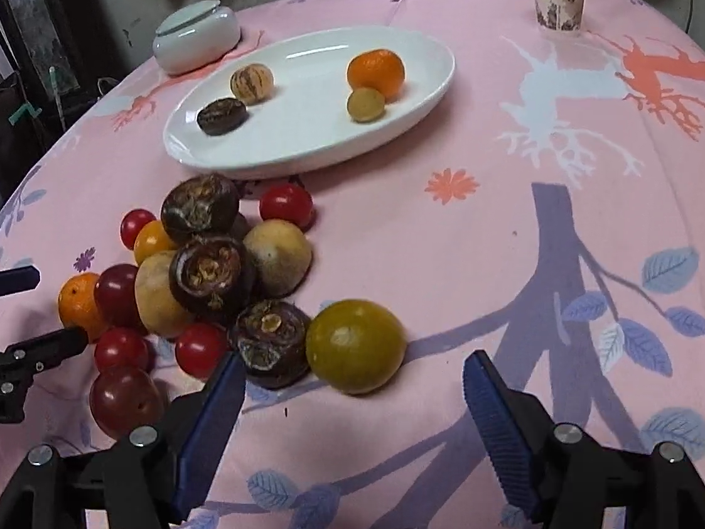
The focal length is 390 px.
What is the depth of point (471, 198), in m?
0.22
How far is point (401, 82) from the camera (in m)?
0.28
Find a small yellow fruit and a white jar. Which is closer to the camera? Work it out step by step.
Small yellow fruit: at (366, 102), depth ≈ 26.6 cm
White jar: at (199, 34), depth ≈ 44.4 cm
Compare the depths: 26.6 < 44.4
Answer: small yellow fruit
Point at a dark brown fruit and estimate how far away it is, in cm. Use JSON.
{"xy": [269, 332], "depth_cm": 16.7}
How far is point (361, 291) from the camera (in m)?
0.20
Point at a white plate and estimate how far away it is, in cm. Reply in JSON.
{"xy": [300, 130], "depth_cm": 29.4}
